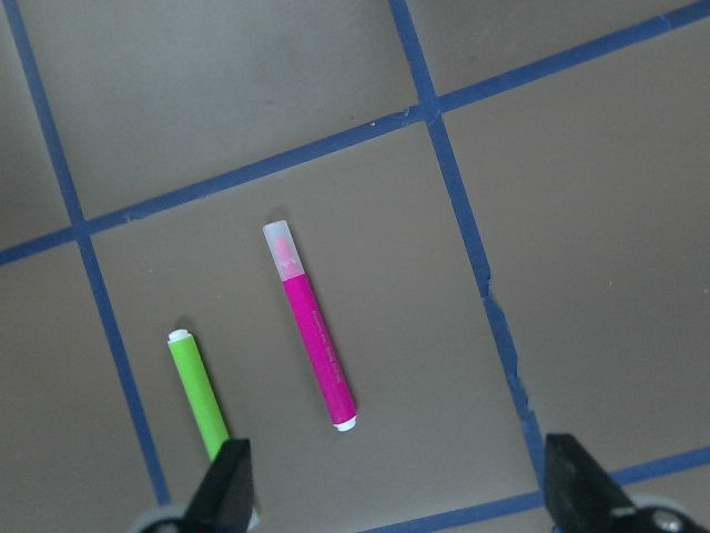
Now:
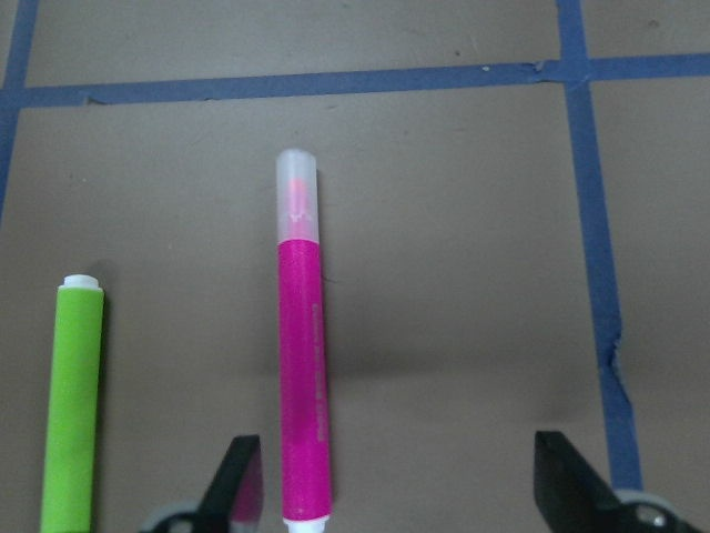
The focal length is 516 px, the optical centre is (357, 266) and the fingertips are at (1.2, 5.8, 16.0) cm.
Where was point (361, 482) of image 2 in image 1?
[368, 394]
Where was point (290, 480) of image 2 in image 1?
[330, 405]
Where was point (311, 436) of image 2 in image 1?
[333, 381]
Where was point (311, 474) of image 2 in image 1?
[340, 399]
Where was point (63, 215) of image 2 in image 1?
[148, 296]
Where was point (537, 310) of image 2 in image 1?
[440, 275]
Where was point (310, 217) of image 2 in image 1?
[294, 260]
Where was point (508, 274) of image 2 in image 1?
[419, 259]
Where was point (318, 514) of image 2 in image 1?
[350, 416]
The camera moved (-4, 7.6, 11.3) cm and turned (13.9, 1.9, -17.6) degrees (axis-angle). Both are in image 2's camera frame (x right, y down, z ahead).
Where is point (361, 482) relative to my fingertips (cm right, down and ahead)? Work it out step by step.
Same point in image 1: (368, 394)
Lens distortion: small
Without the rotation = (368, 394) rotated by (-13.9, -1.9, 17.6) degrees = (288, 531)
Parallax in x = 288 − 361 = -73 px
Pixels from centre = 288 − 357 = -69 px
Depth = (focal length × move right − pixels from centre × move ahead) / parallax = (516 × (-4) − (-69) × 11.3) / (-73) = (-2064 − (-779.7)) / (-73) = -1284.3 / (-73) = 17.6 cm
Right of the camera = (x − centre x) × depth / focal length = (361 − 357) × 17.6 / 516 = 0.1 cm
Down from the camera = (y − centre y) × depth / focal length = (482 − 266) × 17.6 / 516 = 7.4 cm
From the fingertips = (right, down, depth) − fingertips = (0.1, 7.4, 17.6) − (1.2, 5.8, 16.0) = (-1.1, 1.6, 1.6) cm
Between the fingers? maybe
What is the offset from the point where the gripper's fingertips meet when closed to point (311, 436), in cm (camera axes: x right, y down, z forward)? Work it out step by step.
Same point in image 1: (333, 381)
Lens distortion: small
Without the rotation = (333, 381) rotated by (-13.9, -1.9, 17.6) degrees = (256, 504)
Parallax in y = 504 − 436 = 68 px
Pixels from centre = 504 − 266 = 238 px
Depth = (focal length × move down − pixels from centre × move ahead) / parallax = (516 × 7.6 − 238 × 11.3) / 68 = (3921.6 − 2689.4) / 68 = 1232.2 / 68 = 18.1 cm
Right of the camera = (x − centre x) × depth / focal length = (311 − 357) × 18.1 / 516 = -1.6 cm
Down from the camera = (y − centre y) × depth / focal length = (436 − 266) × 18.1 / 516 = 6.0 cm
From the fingertips = (right, down, depth) − fingertips = (-1.6, 6.0, 18.1) − (1.2, 5.8, 16.0) = (-2.8, 0.2, 2.1) cm
Between the fingers? no
